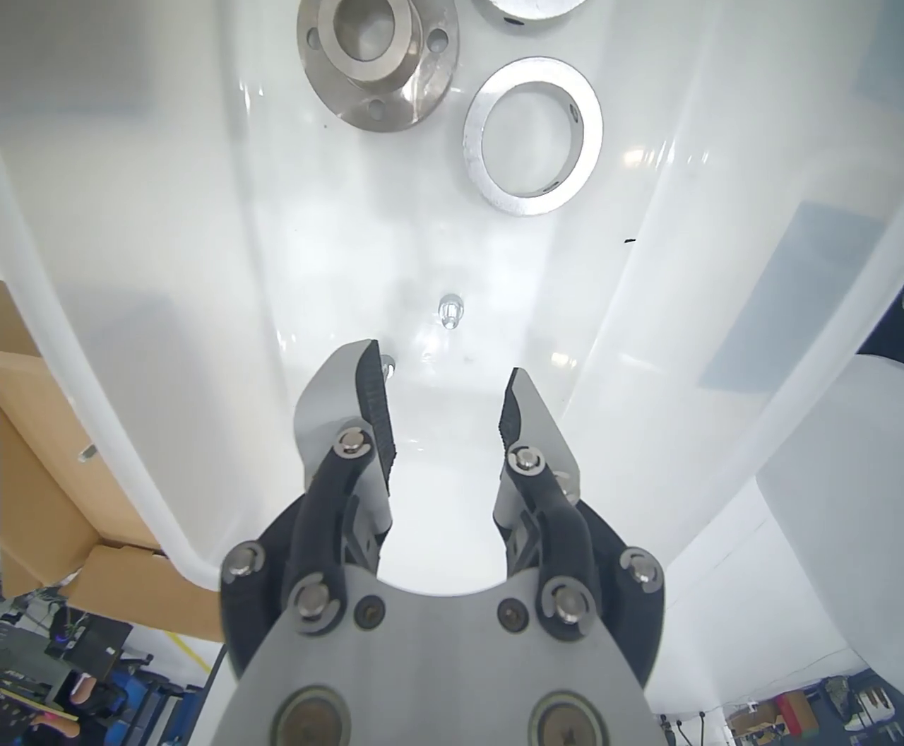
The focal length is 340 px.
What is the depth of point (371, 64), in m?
0.102
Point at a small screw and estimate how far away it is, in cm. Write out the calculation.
Position in the image: (449, 313)
Opposite edges: (450, 293), (450, 329)
Size in pixels = 329 - 293 = 36 px
True size ≈ 1.9 cm
Depth = focal length · true size / size in pixels = 340 · 1.9 / 36 = 17.9 cm
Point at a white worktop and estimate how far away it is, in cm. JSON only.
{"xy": [212, 248], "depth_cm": 16.2}
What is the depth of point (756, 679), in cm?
268.8
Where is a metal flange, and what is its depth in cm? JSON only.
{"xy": [377, 61], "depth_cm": 10.2}
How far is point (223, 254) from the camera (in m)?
0.164
